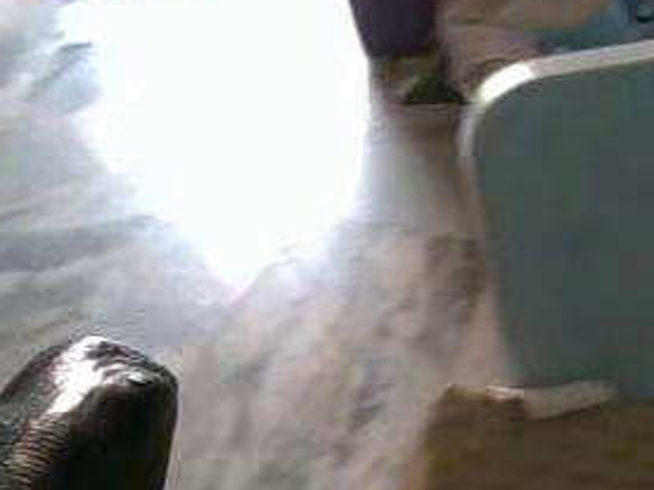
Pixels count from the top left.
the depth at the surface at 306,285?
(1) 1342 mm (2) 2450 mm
1
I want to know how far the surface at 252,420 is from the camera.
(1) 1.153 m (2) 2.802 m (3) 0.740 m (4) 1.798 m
1
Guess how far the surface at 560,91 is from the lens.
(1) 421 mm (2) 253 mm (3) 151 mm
1
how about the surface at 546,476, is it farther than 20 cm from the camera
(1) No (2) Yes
2
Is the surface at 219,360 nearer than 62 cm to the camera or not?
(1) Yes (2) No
2
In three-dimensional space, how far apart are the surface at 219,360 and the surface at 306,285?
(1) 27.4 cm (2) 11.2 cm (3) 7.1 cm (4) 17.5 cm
4
